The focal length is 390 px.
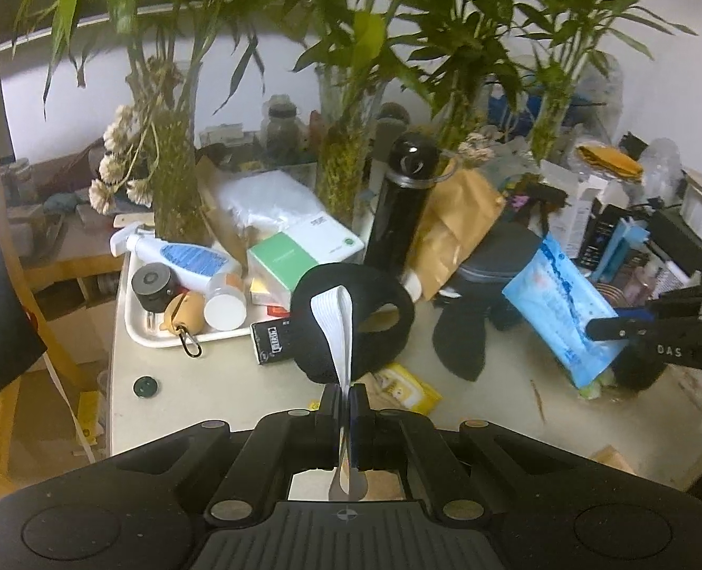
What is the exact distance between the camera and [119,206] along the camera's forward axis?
0.668 metres

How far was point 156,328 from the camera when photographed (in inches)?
18.48

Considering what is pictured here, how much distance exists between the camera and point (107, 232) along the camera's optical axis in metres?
0.700

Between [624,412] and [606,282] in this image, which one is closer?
[624,412]

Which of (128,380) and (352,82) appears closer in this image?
(128,380)

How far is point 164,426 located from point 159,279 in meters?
0.199

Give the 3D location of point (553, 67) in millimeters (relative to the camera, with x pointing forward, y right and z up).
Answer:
(587, 385, 419)

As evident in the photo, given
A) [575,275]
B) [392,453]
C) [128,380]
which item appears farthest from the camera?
[128,380]

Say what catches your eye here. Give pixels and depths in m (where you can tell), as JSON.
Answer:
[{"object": "black sock", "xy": [458, 343], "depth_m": 0.499}, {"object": "black padded eye mask", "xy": [350, 317]}, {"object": "wooden chair", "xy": [14, 272], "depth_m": 0.493}, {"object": "black flask", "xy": [400, 206], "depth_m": 0.484}, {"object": "desk", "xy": [223, 401], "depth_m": 0.418}]

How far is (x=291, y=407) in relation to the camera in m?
0.427

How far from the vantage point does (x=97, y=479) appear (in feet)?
0.189

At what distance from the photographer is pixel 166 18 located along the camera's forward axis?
346mm

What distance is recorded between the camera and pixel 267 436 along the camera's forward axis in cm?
8.5

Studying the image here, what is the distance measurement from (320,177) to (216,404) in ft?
1.209

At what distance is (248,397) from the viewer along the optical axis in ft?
1.400

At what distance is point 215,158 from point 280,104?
20.7 centimetres

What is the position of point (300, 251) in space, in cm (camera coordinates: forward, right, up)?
(49.6, -6.4, 4.3)

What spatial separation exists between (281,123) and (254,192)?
1.162 ft
